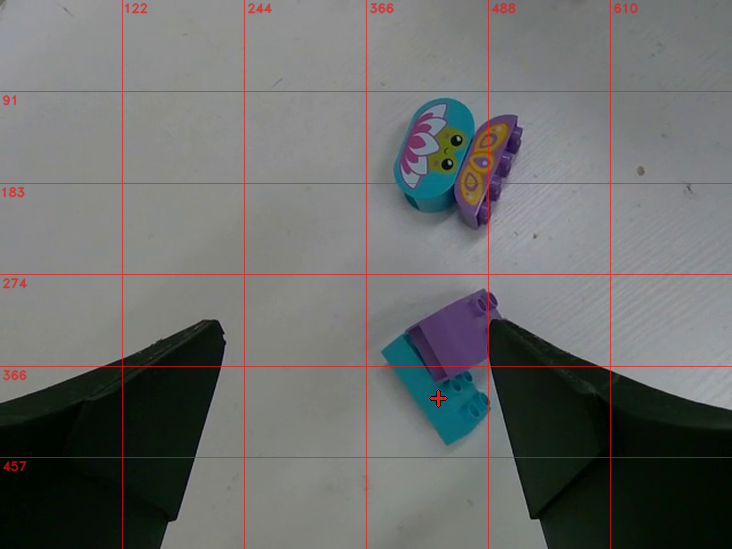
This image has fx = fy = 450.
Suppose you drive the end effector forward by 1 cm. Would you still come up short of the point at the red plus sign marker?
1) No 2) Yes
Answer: 2) Yes
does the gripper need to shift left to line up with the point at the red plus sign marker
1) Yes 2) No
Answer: 2) No
